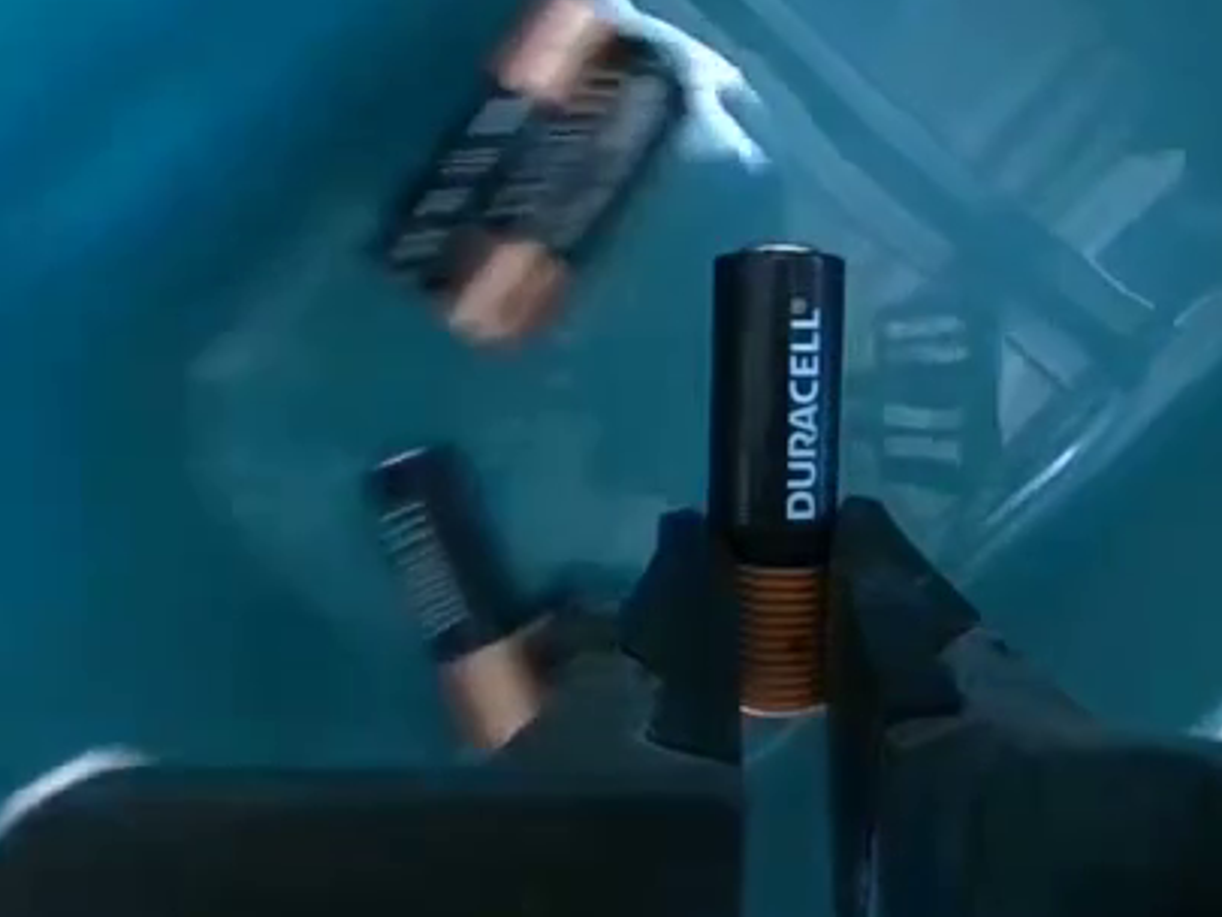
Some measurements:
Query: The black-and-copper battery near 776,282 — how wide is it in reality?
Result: 1.3 centimeters
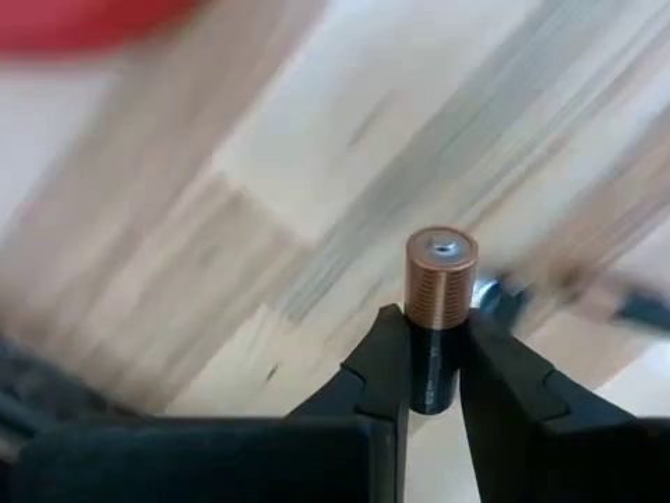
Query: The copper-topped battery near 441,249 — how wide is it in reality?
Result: 1.3 centimeters
